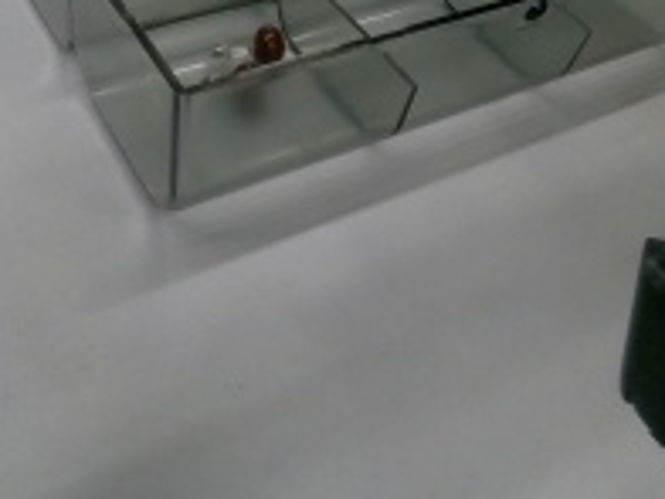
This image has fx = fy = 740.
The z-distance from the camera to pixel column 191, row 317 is 0.15 metres.
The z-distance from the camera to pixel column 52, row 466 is 0.13 metres.
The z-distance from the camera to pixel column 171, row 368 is 0.15 metres.
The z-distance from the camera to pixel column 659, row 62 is 0.25 metres.
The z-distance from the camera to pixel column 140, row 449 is 0.14 metres.
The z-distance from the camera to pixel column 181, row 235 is 0.17 metres.
